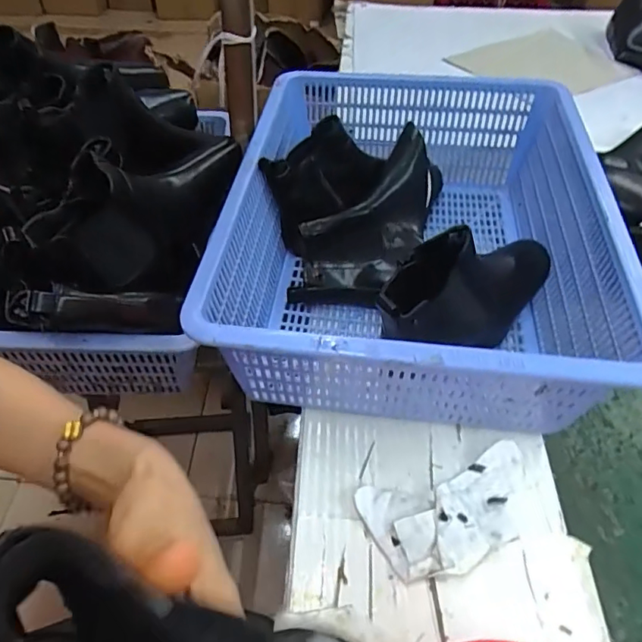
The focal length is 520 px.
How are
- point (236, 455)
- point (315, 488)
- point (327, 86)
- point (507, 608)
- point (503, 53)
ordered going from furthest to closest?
1. point (236, 455)
2. point (503, 53)
3. point (327, 86)
4. point (315, 488)
5. point (507, 608)

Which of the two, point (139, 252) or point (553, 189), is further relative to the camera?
point (553, 189)

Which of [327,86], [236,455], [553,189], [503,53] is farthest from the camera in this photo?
[236,455]

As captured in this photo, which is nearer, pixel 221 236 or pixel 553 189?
pixel 221 236

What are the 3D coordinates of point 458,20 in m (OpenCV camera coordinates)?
(0.320, -0.708, 1.228)

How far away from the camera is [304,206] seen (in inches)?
25.22

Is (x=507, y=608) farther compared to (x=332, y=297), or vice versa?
(x=332, y=297)

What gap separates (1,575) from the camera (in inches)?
8.01

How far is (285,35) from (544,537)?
1596 millimetres

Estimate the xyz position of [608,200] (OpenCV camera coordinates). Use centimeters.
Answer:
(27.6, -11.7, 51.4)

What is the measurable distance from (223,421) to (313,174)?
2.919ft

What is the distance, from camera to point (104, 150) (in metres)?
0.479

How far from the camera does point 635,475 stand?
0.537 meters

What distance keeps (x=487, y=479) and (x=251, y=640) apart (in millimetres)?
320

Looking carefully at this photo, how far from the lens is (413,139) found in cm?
64.7

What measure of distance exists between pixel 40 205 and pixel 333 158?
1.050 ft

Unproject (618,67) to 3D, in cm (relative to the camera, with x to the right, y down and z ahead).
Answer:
(56.9, -48.9, 101.9)

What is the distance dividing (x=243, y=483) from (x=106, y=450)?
104.8 cm

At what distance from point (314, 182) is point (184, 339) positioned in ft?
0.812

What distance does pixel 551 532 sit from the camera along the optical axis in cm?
45.1

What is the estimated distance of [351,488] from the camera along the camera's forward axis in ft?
1.549

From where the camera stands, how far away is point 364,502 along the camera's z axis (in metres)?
0.459

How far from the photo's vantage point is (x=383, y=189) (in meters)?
0.625
